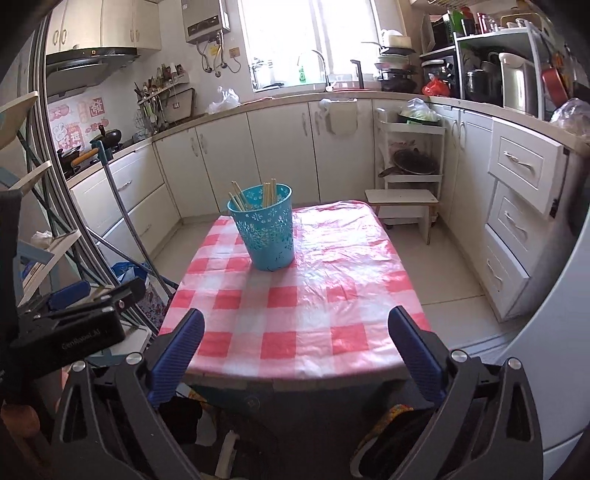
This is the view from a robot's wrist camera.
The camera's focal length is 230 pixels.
**Question:** Which is farther out, the point at (269, 163) or the point at (413, 304)?
**Answer:** the point at (269, 163)

**Question:** Which is farther out, the point at (324, 163) or the point at (455, 359)?
**Answer:** the point at (324, 163)

**Question:** Which is farther out, the point at (211, 104) or the point at (304, 221)?
**Answer:** the point at (211, 104)

**Question:** Estimate depth: the point at (218, 192).
**Answer:** 1.54 m

**Question:** how far the point at (413, 304) from the point at (269, 163)
**Answer:** 1.26 m

**Question:** How far is the point at (324, 163) located from the point at (304, 221)?
**Answer:** 0.84 m

**Question:** Distance of the point at (455, 359) relative to the point at (218, 192)?
**Answer:** 1.66 m

